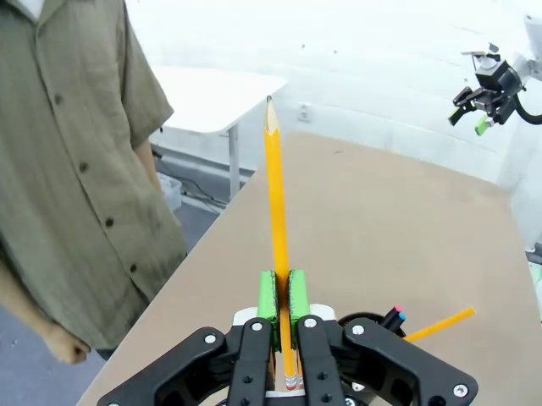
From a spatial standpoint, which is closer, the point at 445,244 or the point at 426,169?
the point at 445,244

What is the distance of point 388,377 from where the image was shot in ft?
0.276

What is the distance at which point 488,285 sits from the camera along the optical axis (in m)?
0.400

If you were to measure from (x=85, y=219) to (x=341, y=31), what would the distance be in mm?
1440

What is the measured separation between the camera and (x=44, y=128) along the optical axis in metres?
0.326

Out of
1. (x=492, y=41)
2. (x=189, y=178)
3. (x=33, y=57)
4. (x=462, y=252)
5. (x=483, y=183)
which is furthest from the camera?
(x=189, y=178)

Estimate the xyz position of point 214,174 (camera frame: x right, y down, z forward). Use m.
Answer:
(-0.409, -0.236, 2.206)

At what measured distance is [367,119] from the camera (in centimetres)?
156.8

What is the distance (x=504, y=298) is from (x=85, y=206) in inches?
26.63

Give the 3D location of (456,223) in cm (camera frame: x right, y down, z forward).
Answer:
(36.0, 3.2, 51.8)

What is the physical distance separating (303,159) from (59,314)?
1.913 ft

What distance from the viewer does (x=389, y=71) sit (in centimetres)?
136.5

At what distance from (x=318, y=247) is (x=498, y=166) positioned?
1.514 metres

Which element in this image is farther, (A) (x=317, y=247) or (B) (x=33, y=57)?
(A) (x=317, y=247)

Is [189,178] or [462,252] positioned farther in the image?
[189,178]

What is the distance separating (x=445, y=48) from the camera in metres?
1.167

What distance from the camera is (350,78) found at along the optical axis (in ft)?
4.828

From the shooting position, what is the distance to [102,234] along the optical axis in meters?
0.441

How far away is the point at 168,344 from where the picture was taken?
33.4 cm

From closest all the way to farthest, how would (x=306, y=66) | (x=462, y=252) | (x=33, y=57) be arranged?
(x=33, y=57)
(x=462, y=252)
(x=306, y=66)

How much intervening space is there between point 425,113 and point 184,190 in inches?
62.16

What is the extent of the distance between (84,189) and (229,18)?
1.515 m

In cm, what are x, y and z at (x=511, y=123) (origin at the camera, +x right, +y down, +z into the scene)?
(124.9, -43.2, 120.2)
